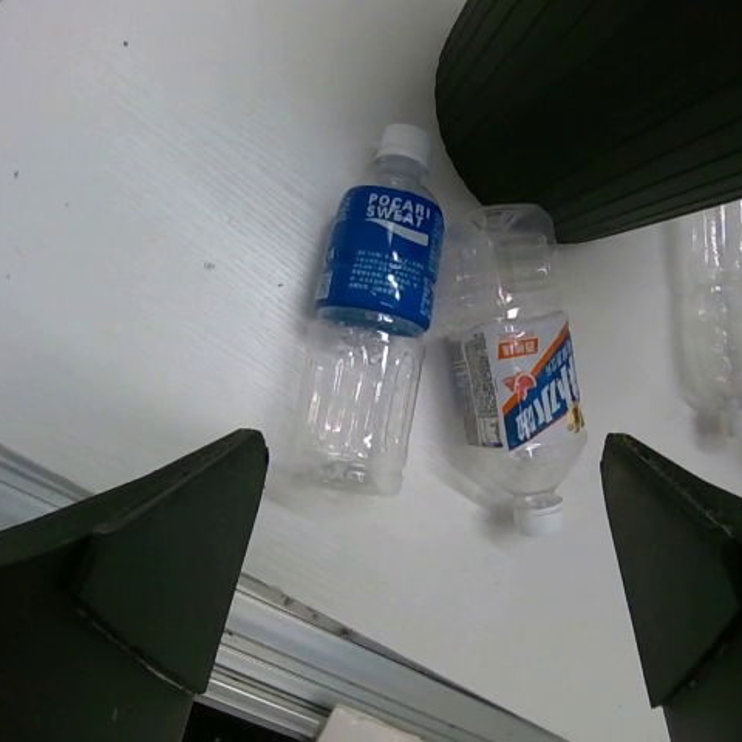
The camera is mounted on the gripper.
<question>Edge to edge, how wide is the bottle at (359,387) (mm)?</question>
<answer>~63 mm</answer>
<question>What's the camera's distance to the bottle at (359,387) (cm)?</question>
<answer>~34.0 cm</answer>
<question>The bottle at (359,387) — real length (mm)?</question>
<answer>~206 mm</answer>
